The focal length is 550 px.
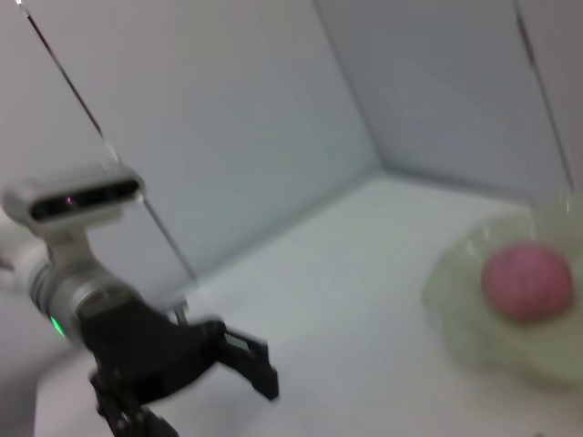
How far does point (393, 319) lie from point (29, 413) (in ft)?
1.865

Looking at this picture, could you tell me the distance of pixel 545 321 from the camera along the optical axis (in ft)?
1.406

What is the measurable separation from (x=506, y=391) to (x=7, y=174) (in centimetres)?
63.5

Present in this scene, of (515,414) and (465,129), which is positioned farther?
(465,129)

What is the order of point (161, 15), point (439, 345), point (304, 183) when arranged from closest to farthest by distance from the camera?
1. point (439, 345)
2. point (161, 15)
3. point (304, 183)

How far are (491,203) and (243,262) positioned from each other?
0.341 meters

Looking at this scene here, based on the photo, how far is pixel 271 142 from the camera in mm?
851

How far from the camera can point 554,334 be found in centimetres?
41.3

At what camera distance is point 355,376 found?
0.472 m

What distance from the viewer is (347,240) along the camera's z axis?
70.2cm

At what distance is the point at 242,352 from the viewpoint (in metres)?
0.383

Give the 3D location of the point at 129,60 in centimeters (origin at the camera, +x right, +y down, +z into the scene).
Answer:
(-22.5, -21.3, 74.4)

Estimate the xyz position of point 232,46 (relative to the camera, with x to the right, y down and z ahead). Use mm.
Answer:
(-93, -248, 795)

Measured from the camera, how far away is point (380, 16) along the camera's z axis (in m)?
0.695

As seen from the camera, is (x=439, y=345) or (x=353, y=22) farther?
(x=353, y=22)

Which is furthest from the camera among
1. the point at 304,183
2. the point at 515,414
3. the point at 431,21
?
the point at 304,183

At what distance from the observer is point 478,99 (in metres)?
0.614

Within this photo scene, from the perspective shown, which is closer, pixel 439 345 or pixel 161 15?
pixel 439 345

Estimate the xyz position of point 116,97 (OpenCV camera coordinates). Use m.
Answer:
(-0.244, -0.164, 0.748)

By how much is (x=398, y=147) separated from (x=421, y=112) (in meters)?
0.124

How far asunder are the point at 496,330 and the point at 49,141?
591 millimetres

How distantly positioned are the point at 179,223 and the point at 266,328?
11.31 inches

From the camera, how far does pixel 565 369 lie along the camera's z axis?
379 millimetres
